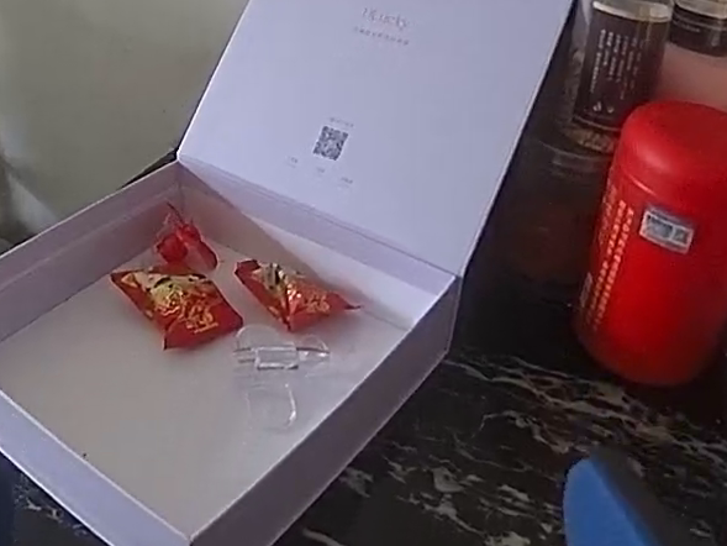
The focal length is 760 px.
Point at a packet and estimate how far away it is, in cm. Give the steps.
Position in the image: (298, 304)
Edge pixels: (235, 272), (325, 317)
Apparent size = √((325 − 235)² + (317 − 272)²) = 101 px
Real size ≈ 6.2 cm
Distance from the camera = focal length × real size / apparent size = 760 × 6.2 / 101 = 46.7 cm
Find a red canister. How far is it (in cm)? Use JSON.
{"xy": [696, 180], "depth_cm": 35.5}
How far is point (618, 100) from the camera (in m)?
0.420
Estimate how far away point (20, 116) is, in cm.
95.6
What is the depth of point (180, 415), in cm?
40.9
